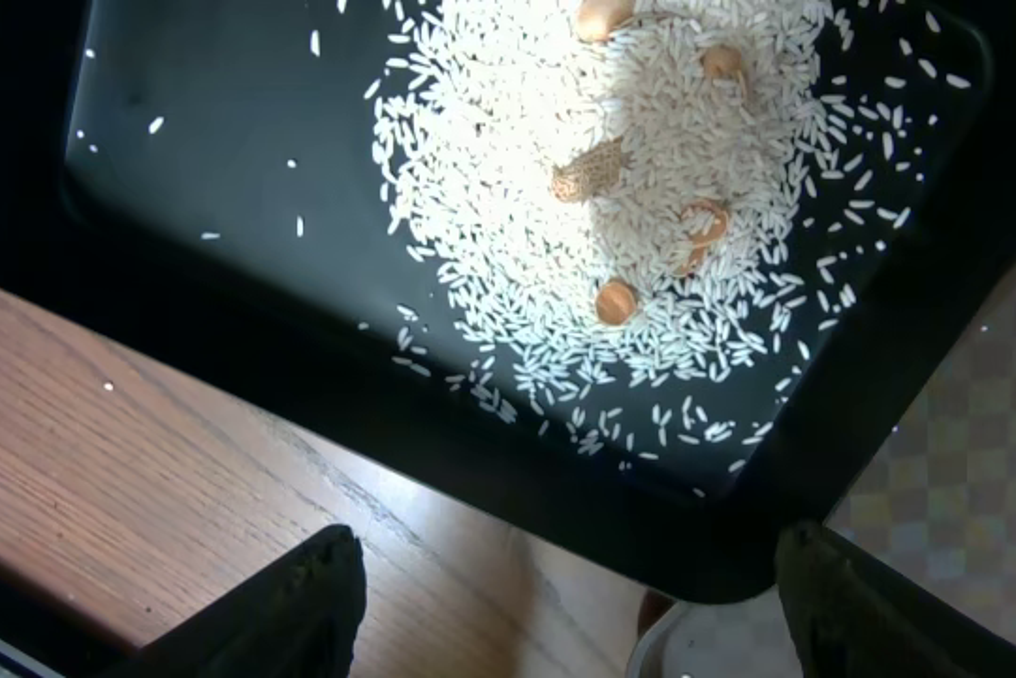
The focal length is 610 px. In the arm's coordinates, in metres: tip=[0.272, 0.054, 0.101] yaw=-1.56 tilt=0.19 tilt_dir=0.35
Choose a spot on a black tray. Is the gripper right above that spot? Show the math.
Black tray: pixel (253, 332)
Spot straight below the gripper: (584, 353)
Offset right in the picture ≈ -0.107 m
Offset up in the picture ≈ 0.006 m
Picture right, in the arm's axes = (cos(yaw), sin(yaw)) = (cos(-1.56), sin(-1.56)) = (0.011, -1.000)
Picture up, in the arm's axes = (-sin(yaw), cos(yaw)) = (1.000, 0.011)
Move = offset right * picture right + offset up * picture up = -0.107 * (0.011, -1.000) + 0.006 * (1.000, 0.011) = (0.005, 0.107) m
Target = tip + move = (0.272, 0.054) + (0.005, 0.107) = (0.277, 0.161) m
Length of the move = sqrt(0.005^2 + 0.107^2) = 0.107 m
Lined up (within 0.02 m)? 0.107 >= 0.02, so no
